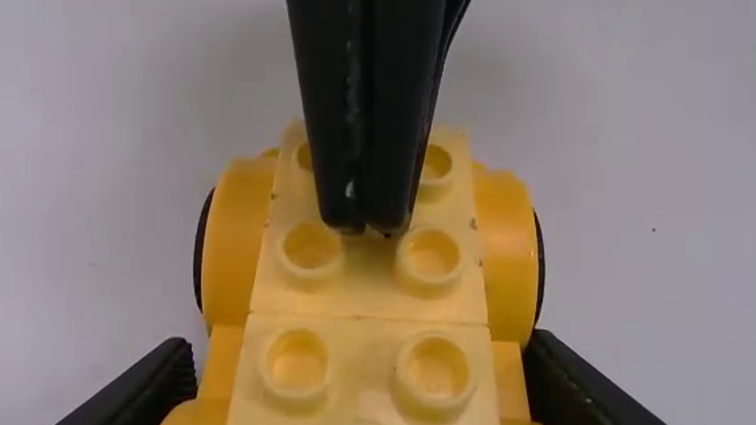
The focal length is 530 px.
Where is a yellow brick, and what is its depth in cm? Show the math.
Location: (351, 404)
Edges: (232, 401), (496, 401)
Apparent size = 496 - 232 = 264 px
Actual size ≈ 3.0 cm
Distance from the camera = focal length · actual size / apparent size = 530 · 3.0 / 264 = 6.0 cm
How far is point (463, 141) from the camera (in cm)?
8.3
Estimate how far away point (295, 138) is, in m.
0.082
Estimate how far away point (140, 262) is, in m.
0.117
